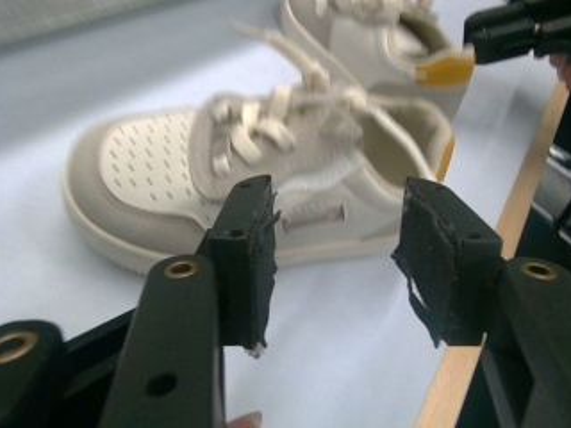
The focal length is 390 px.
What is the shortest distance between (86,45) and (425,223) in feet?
0.75

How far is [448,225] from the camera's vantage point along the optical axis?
3.22 inches

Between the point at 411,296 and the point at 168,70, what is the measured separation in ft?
0.63

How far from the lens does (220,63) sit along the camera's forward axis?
257mm

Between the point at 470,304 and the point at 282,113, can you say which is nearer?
the point at 470,304

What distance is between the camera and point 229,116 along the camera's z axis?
0.14 metres

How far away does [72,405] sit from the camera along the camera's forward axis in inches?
2.49

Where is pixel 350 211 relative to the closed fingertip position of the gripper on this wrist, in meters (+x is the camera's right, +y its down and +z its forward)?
(0.007, -0.003, 0.036)

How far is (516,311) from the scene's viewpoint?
0.213 feet

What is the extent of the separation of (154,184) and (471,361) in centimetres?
17.3

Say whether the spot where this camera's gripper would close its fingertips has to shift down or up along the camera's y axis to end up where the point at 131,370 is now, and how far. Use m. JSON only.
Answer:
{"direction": "down", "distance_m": 0.019}

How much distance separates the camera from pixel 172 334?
6.0cm

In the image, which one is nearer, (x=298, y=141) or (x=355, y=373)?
(x=298, y=141)

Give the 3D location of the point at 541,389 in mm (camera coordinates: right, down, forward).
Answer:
(38, 26, 55)

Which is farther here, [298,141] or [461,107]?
[461,107]

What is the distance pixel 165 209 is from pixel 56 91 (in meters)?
0.12

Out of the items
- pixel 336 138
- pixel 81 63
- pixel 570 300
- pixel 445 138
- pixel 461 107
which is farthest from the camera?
pixel 461 107

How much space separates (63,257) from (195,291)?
0.388 ft

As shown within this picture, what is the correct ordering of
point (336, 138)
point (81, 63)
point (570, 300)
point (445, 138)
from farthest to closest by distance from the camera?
point (81, 63), point (445, 138), point (336, 138), point (570, 300)

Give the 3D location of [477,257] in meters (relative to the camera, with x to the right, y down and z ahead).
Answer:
(0.038, 0.009, 0.075)

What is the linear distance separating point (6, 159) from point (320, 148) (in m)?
0.14

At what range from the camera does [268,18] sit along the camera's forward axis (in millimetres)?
302

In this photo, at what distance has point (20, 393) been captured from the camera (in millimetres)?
52

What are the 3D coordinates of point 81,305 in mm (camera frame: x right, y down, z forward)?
(-78, 35, 154)

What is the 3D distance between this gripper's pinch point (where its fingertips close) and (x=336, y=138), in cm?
3.9

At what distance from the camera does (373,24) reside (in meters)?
0.24

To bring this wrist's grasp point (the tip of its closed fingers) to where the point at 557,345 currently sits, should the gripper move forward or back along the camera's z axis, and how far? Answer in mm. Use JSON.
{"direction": "back", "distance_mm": 57}
